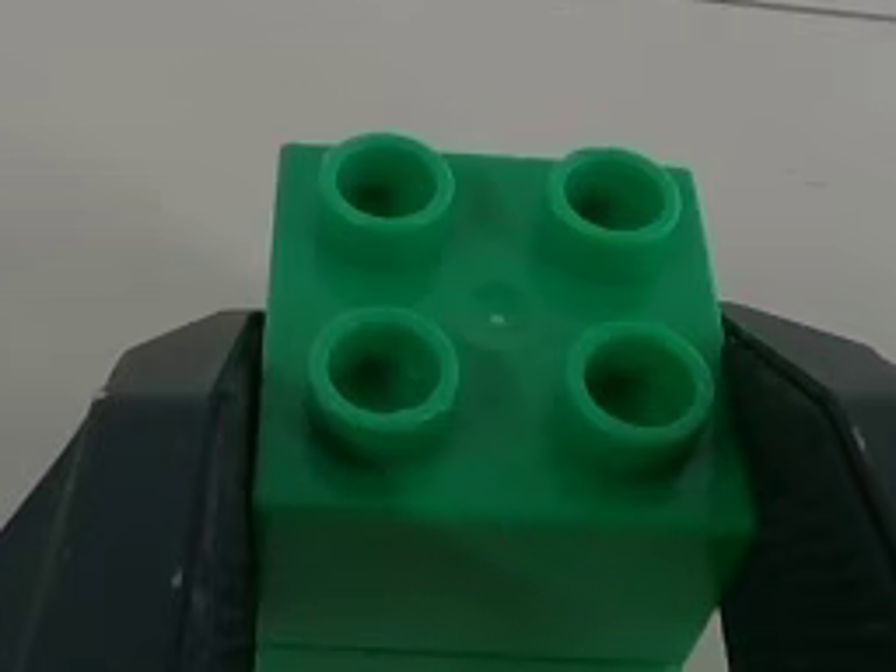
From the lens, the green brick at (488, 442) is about 8.6 cm away.
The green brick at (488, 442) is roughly 2.8 cm across.
